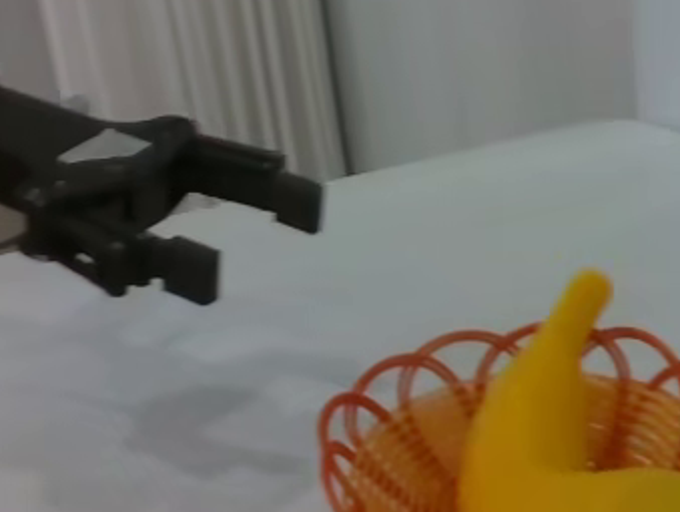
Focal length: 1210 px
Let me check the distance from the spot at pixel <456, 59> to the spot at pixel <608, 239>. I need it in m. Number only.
0.909
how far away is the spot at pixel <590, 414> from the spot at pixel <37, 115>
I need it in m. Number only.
0.215
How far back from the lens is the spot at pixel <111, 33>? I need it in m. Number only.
1.785
